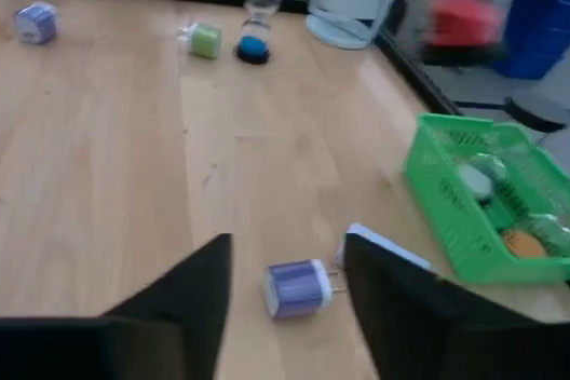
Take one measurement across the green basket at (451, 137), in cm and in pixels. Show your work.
True size: about 12.6 cm
Opposite edges: (500, 123), (500, 281)
Size in the image = 281 - 123 = 158 px
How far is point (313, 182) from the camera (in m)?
0.31
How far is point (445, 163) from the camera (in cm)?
27.9
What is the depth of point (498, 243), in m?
0.23
